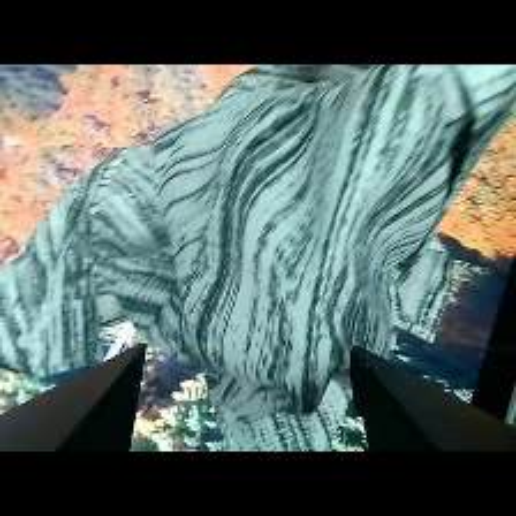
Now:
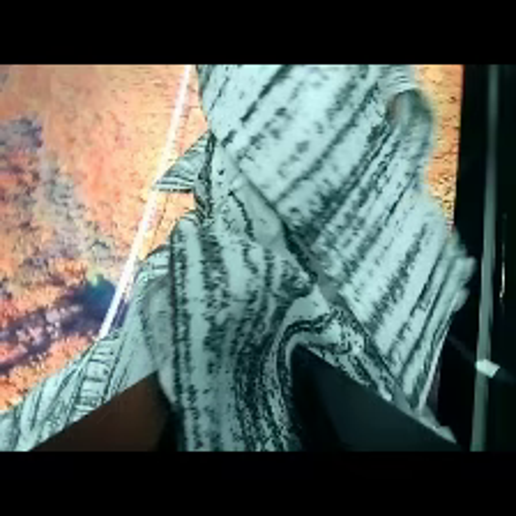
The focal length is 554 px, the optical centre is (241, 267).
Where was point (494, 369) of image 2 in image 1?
out of view
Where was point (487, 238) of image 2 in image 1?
out of view
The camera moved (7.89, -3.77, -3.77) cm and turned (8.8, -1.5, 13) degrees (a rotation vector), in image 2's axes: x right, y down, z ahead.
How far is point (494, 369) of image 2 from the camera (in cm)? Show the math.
Match in image 1: out of view, so can't triangulate
Estimated depth ≈ 53.3 cm
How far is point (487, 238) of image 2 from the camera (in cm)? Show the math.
Match in image 1: out of view, so can't triangulate
Estimated depth ≈ 59.3 cm
